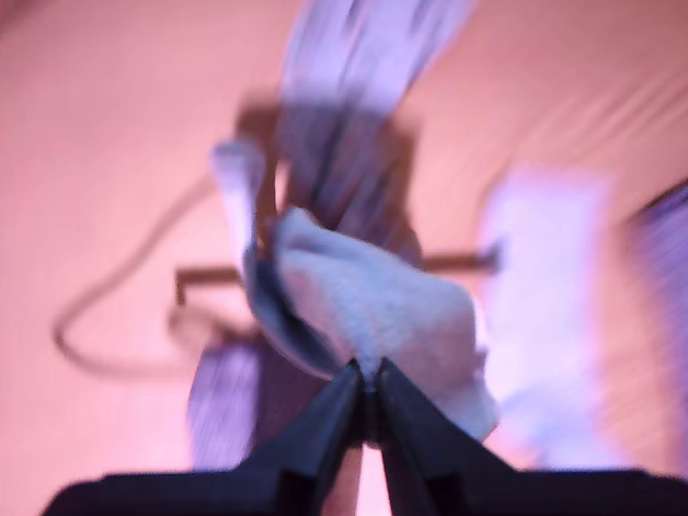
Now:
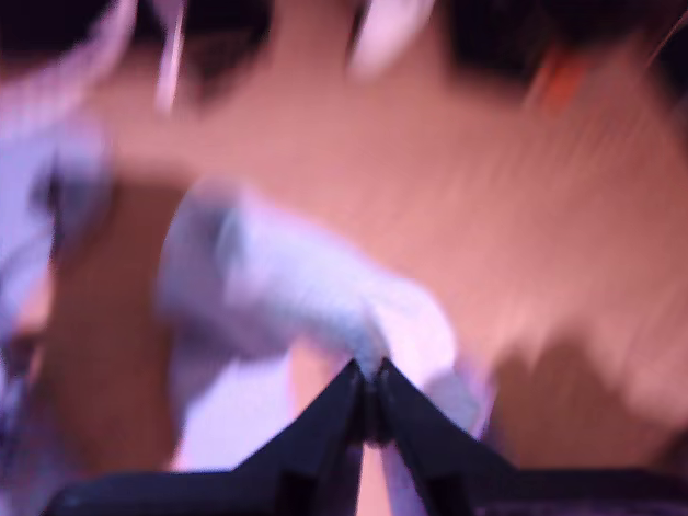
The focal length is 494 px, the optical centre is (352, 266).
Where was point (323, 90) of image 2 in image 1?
[629, 16]
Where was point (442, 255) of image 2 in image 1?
out of view
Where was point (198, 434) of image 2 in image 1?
[480, 304]
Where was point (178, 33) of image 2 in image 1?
out of view
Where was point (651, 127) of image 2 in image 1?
out of view
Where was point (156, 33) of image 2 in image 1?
out of view
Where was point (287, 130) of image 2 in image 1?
[589, 52]
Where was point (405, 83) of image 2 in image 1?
out of view
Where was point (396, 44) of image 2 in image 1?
out of view
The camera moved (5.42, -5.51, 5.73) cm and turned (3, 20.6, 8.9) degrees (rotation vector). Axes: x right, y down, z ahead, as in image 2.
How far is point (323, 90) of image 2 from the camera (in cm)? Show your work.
In image 1: (629, 16)
Lens distortion: small
Corrected for the turn = (629, 16) rotated by (-3, -20.6, -8.9) degrees = (391, 50)
Shift in x = 391 − 323 = 68 px
Pixels from centre = 391 − 352 = 39 px
Depth = (focal length × move right − pixels from centre × move ahead) ÷ shift = (494 × 5.42 − 39 × 5.73) ÷ 68 = (2677.48 − 223.47) ÷ 68 = 2454.01 ÷ 68 = 36.1 cm
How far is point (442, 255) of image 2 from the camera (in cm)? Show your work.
In image 1: out of view, so can't triangulate
Estimated depth ≈ 37.5 cm
